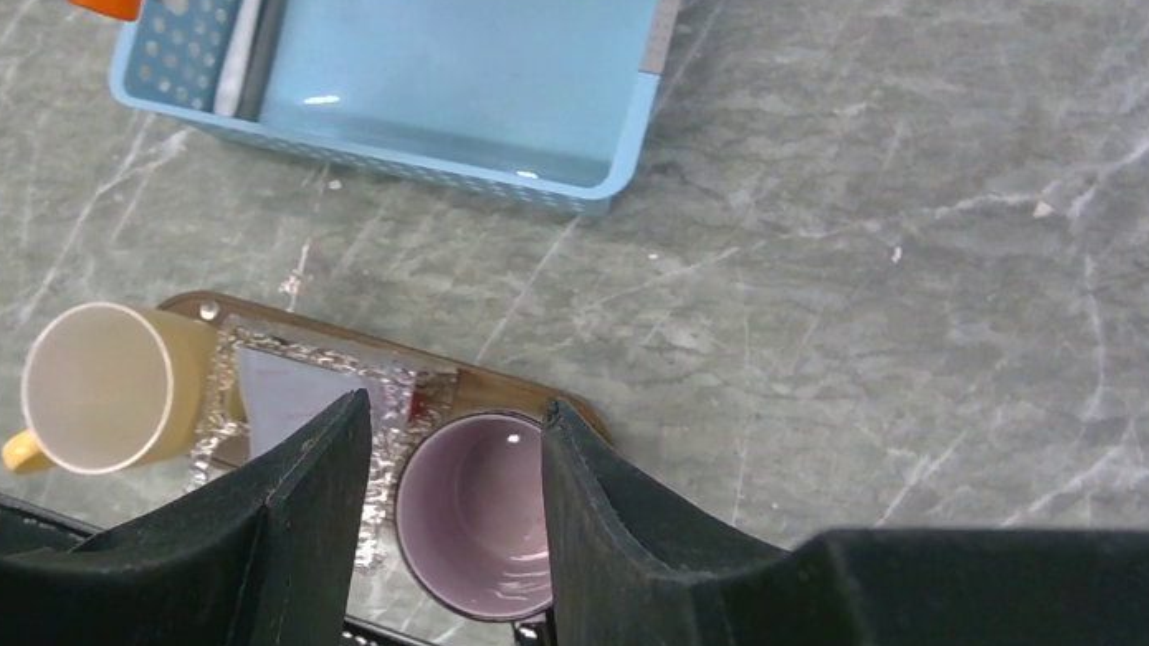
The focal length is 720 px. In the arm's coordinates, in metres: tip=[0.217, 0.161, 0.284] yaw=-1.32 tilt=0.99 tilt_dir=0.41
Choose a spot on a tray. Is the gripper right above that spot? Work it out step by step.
Tray: at (476, 374)
Going straight down, the gripper lands at: (583, 399)
Offset right in the image ≈ -0.056 m
Offset up in the image ≈ 0.013 m
Image right, in the arm's axes = (cos(yaw), sin(yaw)) = (cos(-1.32), sin(-1.32)) = (0.248, -0.969)
Image up, in the arm's axes = (-sin(yaw), cos(yaw)) = (0.969, 0.248)
Move = offset right × image right + offset up × image up = -0.056 × (0.248, -0.969) + 0.013 × (0.969, 0.248) = (-0.001, 0.057) m
Target = tip + move = (0.217, 0.161) + (-0.001, 0.057) = (0.216, 0.218) m
Distance to move = √((-0.001)² + 0.057²) = 0.057 m
Lined up (within 0.02 m)? 0.057 ≥ 0.02, so no
